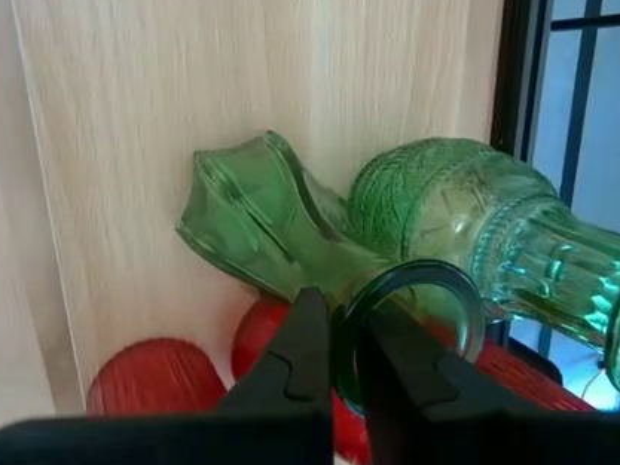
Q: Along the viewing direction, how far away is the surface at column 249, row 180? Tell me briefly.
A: I'd estimate 18.3cm.
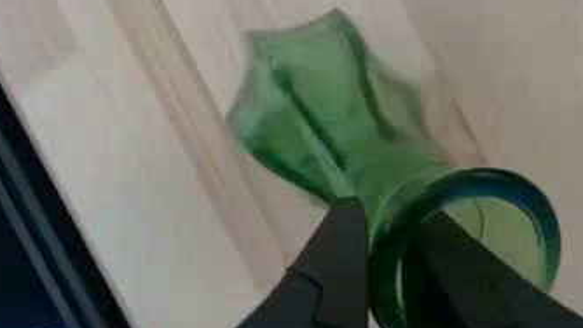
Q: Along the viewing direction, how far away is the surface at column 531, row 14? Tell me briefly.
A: I'd estimate 22.2cm.
